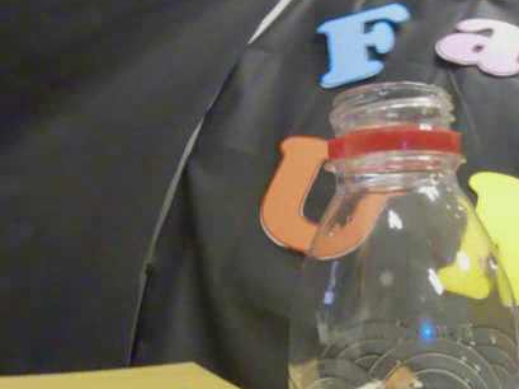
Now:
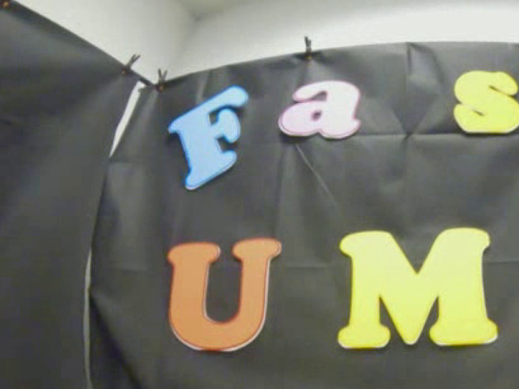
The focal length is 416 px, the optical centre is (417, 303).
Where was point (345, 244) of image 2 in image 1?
[476, 181]
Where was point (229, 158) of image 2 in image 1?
[374, 67]
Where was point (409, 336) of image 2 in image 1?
[513, 297]
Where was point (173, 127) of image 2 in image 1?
[322, 28]
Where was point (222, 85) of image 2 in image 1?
[384, 1]
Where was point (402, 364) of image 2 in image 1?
[496, 325]
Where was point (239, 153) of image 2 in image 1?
[386, 64]
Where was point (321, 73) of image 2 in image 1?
[491, 12]
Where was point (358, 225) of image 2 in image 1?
[495, 166]
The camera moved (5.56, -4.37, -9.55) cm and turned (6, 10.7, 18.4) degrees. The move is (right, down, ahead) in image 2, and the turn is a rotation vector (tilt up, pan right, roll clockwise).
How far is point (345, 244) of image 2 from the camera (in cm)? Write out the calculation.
In image 1: (476, 181)
Lens distortion: too large to triangulate
Depth ≈ 94.4 cm
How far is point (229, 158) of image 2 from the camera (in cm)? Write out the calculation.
In image 1: (374, 67)
Lens distortion: too large to triangulate
Depth ≈ 104.2 cm
